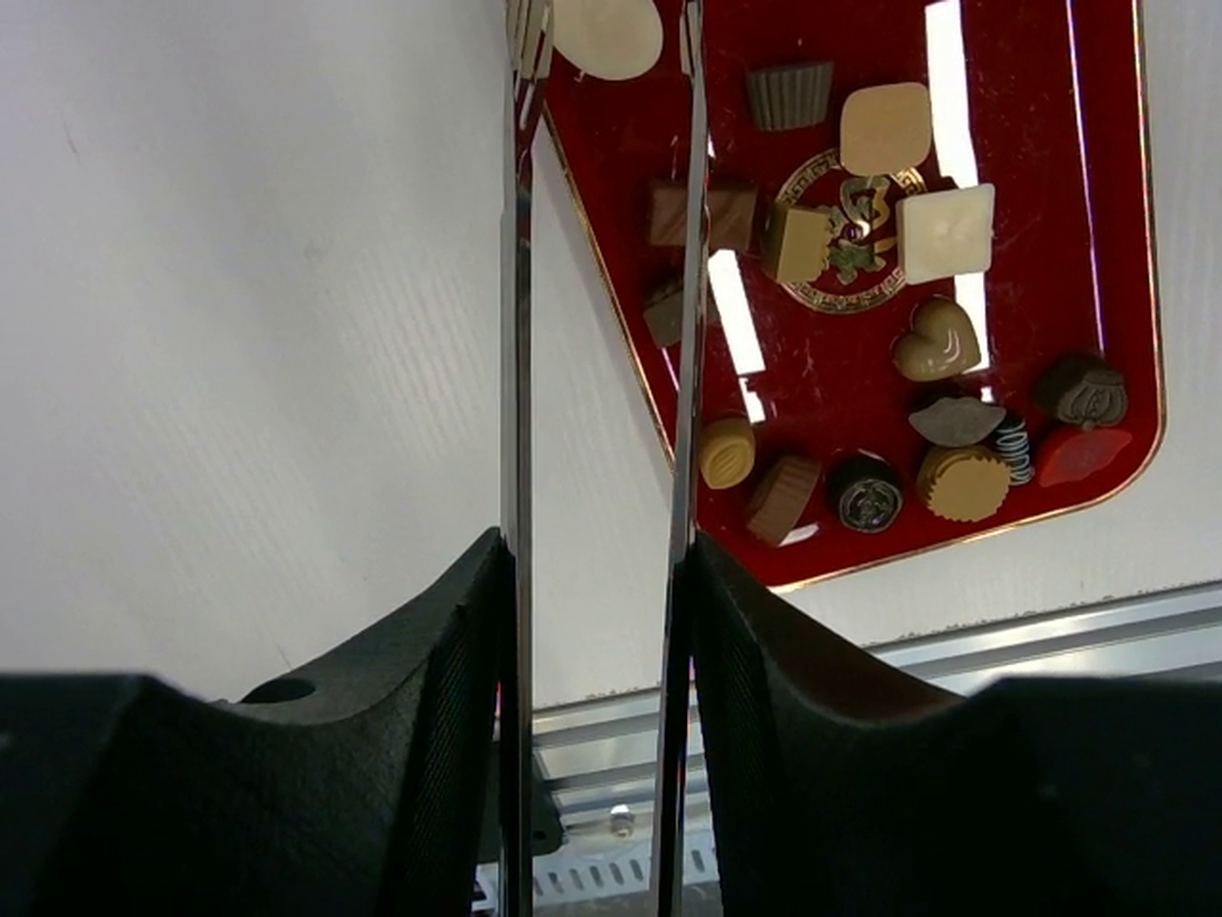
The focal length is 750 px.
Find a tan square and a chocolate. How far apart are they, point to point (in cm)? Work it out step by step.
Tan square: pixel (884, 119), depth ~ 22.6 cm
Chocolate: pixel (787, 96), depth ~ 22.2 cm
Offset across the image ~ 3.1 cm
Depth offset = 22.6 - 22.2 = 0.4 cm
Total distance = sqrt(offset across the image**2 + depth offset**2) = sqrt(3.1**2 + 0.4**2) = 3.1 cm
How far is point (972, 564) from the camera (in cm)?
30.6
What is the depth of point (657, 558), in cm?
31.1
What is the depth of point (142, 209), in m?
0.259
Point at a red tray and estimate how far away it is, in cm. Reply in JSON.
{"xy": [1051, 65], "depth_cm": 22.8}
